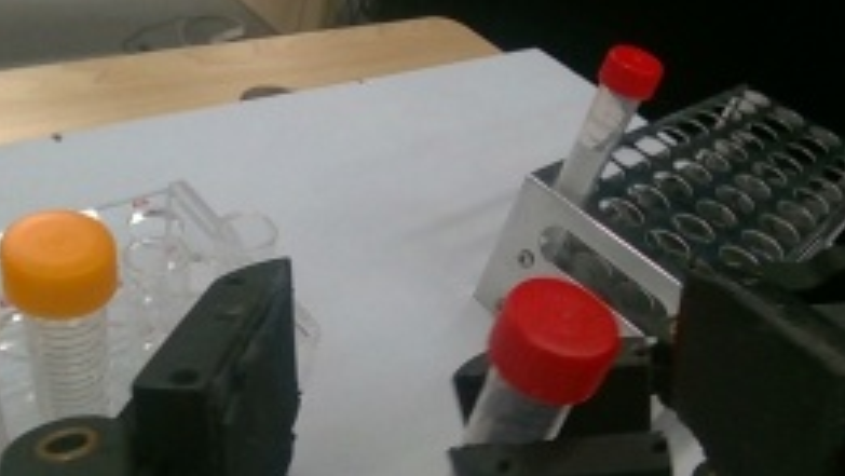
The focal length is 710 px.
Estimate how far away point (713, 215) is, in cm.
31.4
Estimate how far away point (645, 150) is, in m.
0.341
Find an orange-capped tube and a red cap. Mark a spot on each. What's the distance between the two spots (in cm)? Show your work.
Orange-capped tube: at (59, 254), depth ≈ 13.3 cm
Red cap: at (555, 335), depth ≈ 11.6 cm
Difference in the image plane ≈ 9.2 cm
Depth difference = 13.3 − 11.6 = 1.7 cm
Total distance = √(difference in the image plane² + depth difference²) = √(9.2² + 1.7²) = 9.4 cm
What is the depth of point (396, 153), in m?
0.419
